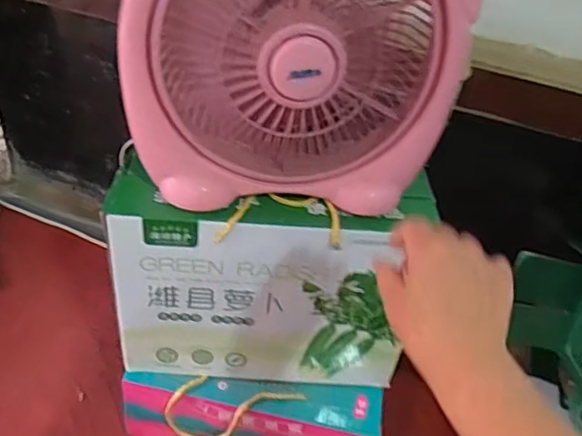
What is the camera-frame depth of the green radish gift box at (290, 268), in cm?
69.3
